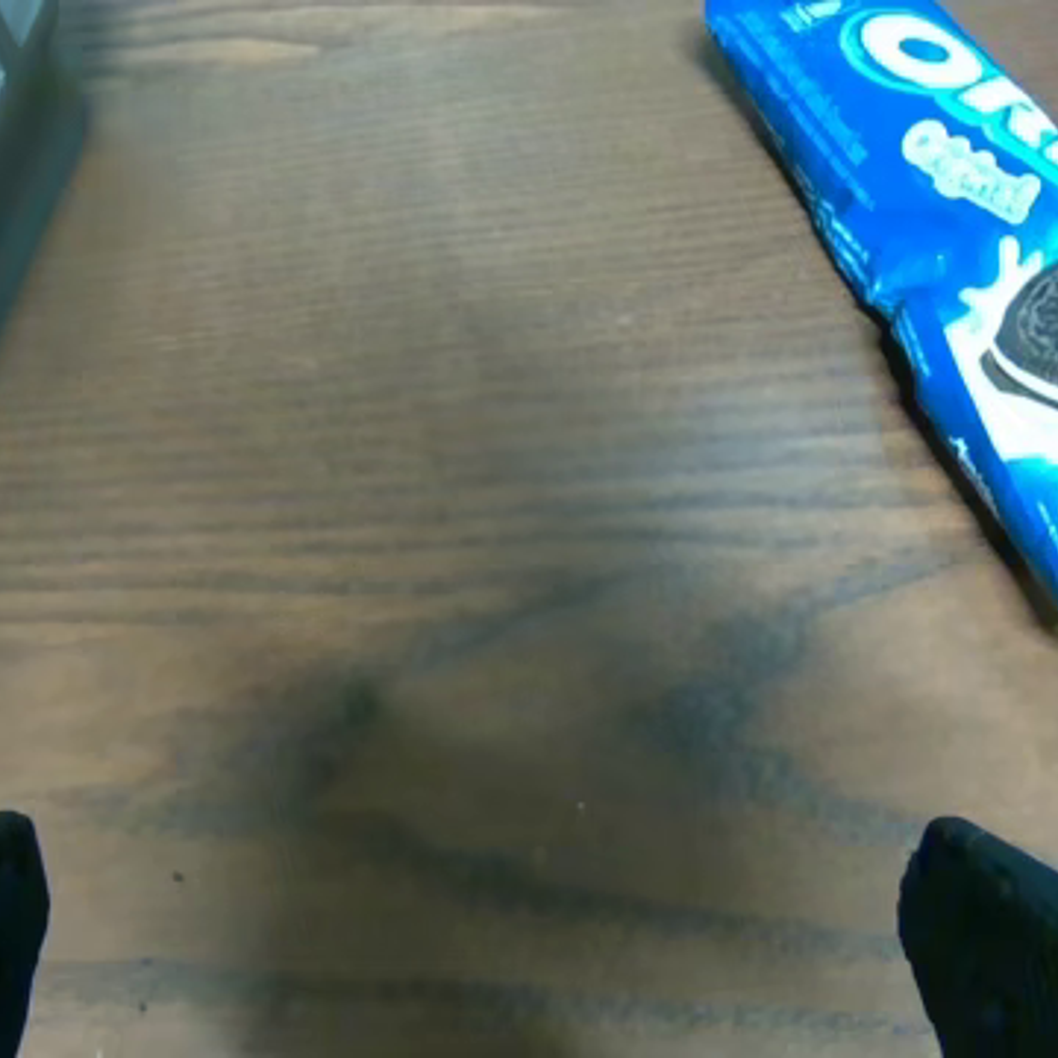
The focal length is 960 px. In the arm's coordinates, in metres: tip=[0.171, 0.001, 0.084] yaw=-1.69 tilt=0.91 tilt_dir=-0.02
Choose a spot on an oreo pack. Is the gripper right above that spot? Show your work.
Oreo pack: pixel (983, 239)
Going straight down, the gripper lands at: (521, 923)
Offset right in the picture ≈ 0.101 m
Offset up in the picture ≈ 0.129 m
Picture right, in the arm's axes = (cos(yaw), sin(yaw)) = (cos(-1.69), sin(-1.69)) = (-0.119, -0.993)
Picture up, in the arm's axes = (-sin(yaw), cos(yaw)) = (0.993, -0.119)
Move = offset right * picture right + offset up * picture up = 0.101 * (-0.119, -0.993) + 0.129 * (0.993, -0.119) = (0.116, -0.116) m
Target = tip + move = (0.171, 0.001) + (0.116, -0.116) = (0.287, -0.115) m
Length of the move = sqrt(0.116^2 + (-0.116)^2) = 0.164 m
Lined up (within 0.02 m)? 0.164 >= 0.02, so no
